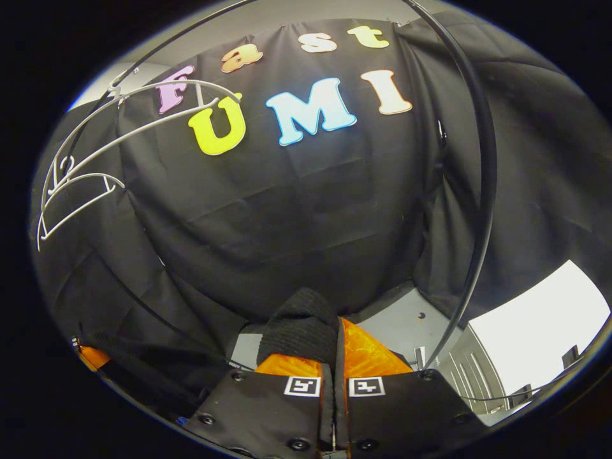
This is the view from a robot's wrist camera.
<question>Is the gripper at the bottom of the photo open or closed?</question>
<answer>The gripper looks closed or nearly closed, with its two fingers close together.</answer>
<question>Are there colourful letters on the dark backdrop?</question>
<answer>Yes, there are colourful letters on the dark backdrop.</answer>
<question>depth check: the spot at (303, 328) vs the spot at pixel (257, 251), which is farther
Tell me briefly.</question>
<answer>The spot at pixel (257, 251), I'd say.</answer>
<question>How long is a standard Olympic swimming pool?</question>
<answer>50 metres</answer>
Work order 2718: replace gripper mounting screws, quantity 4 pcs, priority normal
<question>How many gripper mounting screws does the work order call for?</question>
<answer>4 pcs</answer>
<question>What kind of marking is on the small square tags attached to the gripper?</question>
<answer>They carry black-and-white blocky patterns, like fiducial markers.</answer>
